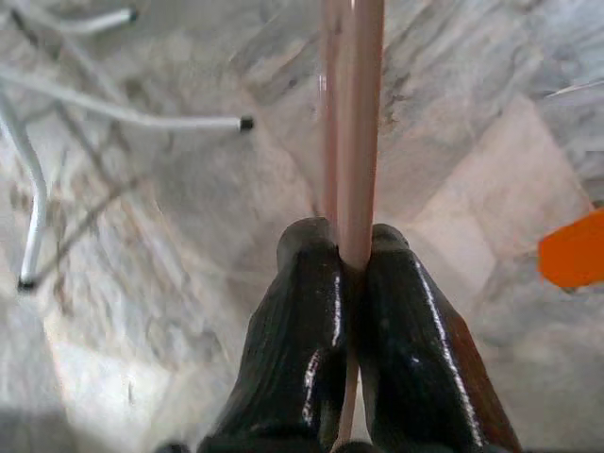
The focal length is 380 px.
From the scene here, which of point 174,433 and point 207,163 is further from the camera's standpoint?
point 207,163

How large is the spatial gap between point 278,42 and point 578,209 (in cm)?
76.9

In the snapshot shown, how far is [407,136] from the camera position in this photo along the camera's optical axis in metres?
0.836

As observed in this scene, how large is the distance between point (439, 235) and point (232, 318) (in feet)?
1.411

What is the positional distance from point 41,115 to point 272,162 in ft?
2.137

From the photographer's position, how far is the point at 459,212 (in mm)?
762

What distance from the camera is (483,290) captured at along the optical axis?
0.705 m

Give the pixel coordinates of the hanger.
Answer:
(353,113)

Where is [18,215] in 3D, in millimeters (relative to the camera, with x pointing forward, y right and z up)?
(904, -661, 20)

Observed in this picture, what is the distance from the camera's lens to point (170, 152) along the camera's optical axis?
2.962 feet

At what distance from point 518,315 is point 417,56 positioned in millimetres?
612

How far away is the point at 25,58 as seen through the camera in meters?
1.107

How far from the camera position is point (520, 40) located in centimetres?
89.3

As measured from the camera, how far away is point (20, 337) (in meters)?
0.801

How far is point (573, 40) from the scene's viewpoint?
0.877m

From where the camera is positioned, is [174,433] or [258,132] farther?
[258,132]

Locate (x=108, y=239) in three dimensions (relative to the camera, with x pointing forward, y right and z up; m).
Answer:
(0.846, -0.423, -0.033)
